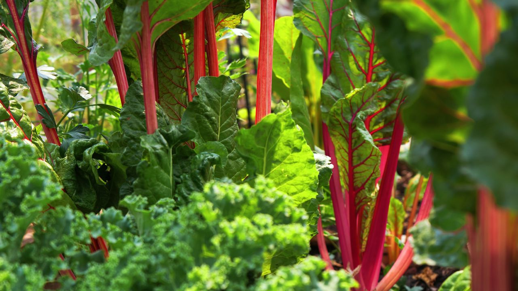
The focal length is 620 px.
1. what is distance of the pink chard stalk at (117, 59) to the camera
99.6 cm
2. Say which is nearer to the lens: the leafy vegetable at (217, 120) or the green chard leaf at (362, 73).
The leafy vegetable
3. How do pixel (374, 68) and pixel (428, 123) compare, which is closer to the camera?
Pixel (428, 123)
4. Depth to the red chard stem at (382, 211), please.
111.4 cm
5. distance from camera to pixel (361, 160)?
110.4 cm
